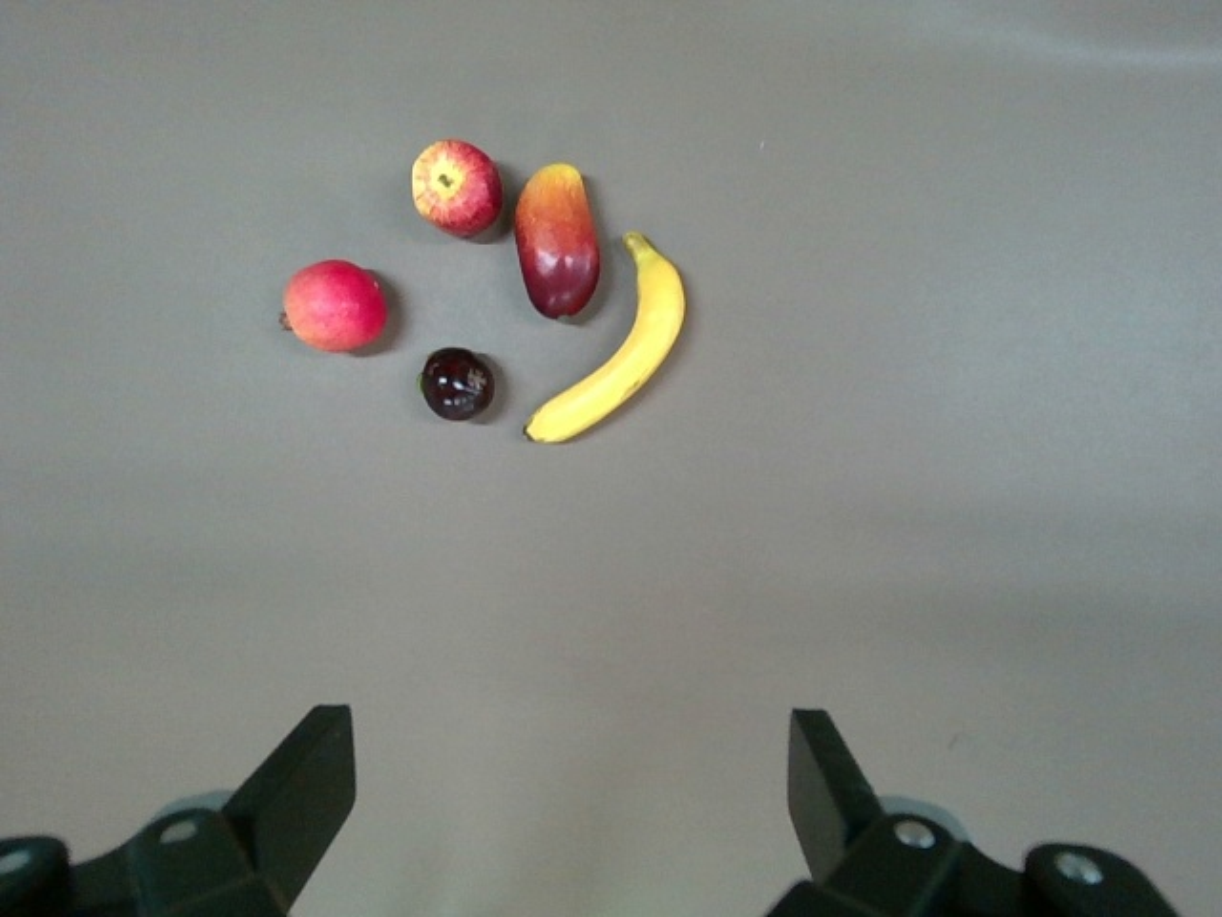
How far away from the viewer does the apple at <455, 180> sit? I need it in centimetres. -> I'd estimate 57.1 centimetres.
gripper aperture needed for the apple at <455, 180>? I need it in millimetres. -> Something like 68 millimetres.
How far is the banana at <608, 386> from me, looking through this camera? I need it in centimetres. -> It's 59.6 centimetres away.
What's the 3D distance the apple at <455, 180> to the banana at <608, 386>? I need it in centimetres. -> Looks like 19.8 centimetres.
